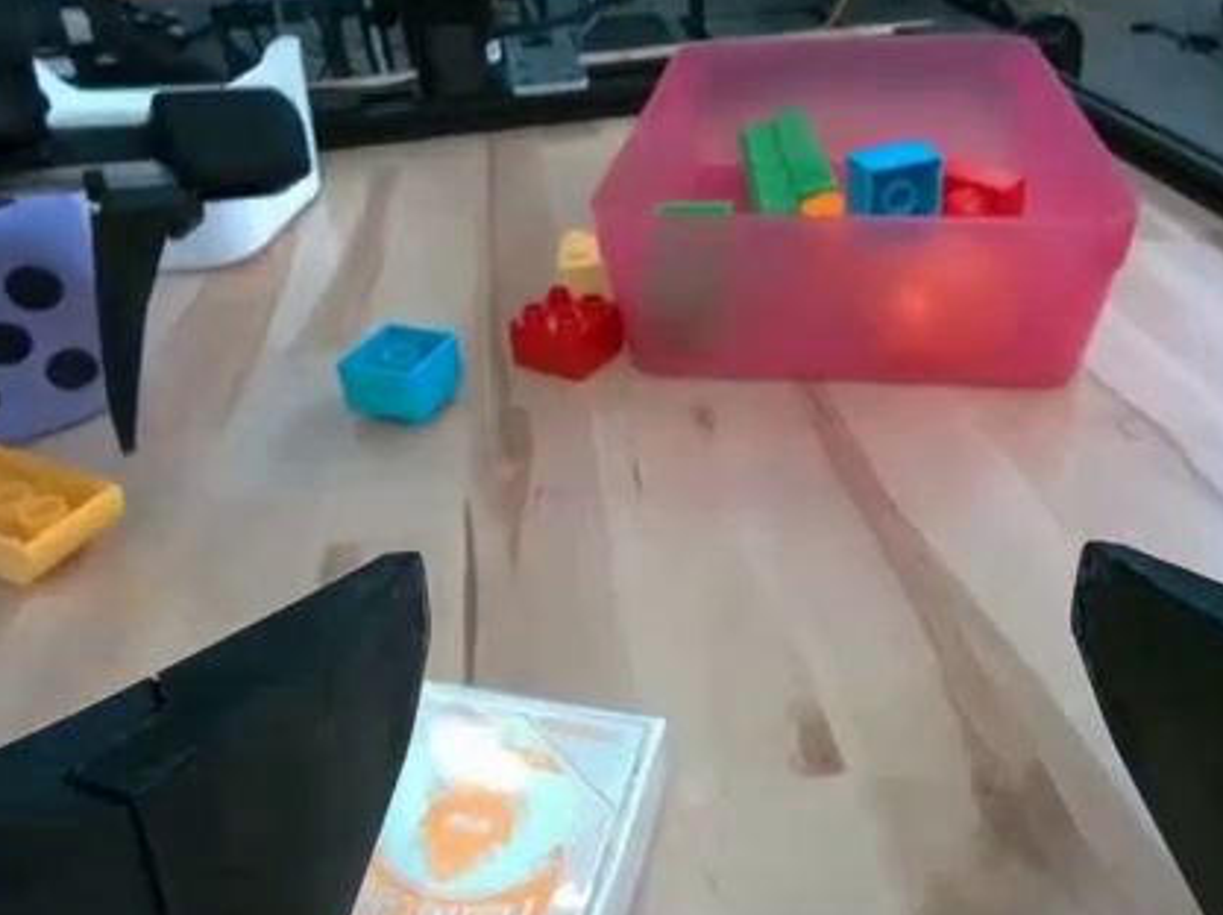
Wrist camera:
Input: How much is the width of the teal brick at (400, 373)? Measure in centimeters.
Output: 4.3
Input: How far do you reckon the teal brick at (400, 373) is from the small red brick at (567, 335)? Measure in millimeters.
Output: 63
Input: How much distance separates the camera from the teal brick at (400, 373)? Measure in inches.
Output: 13.4
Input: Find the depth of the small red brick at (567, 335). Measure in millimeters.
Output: 361
